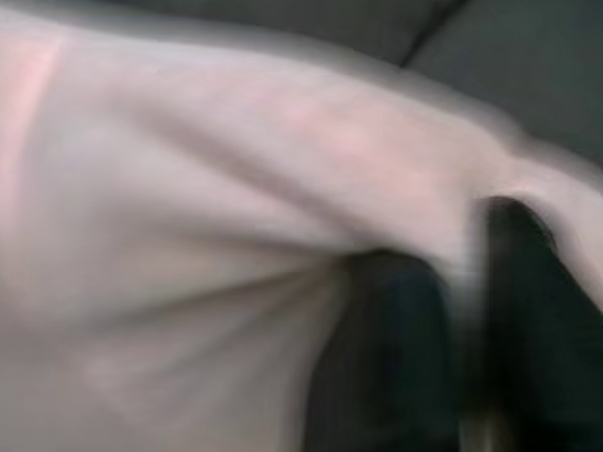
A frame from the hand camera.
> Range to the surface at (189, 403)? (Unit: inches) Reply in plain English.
The z-distance from the camera to the surface at (189, 403) is 3.9 in.
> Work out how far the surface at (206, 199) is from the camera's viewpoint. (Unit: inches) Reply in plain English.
The surface at (206, 199) lies at roughly 3.5 in from the camera.
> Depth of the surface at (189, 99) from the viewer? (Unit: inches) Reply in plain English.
The surface at (189, 99) has a depth from the camera of 3.5 in.
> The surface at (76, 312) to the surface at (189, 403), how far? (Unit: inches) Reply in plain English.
The segment joining the surface at (76, 312) and the surface at (189, 403) has a length of 0.9 in.
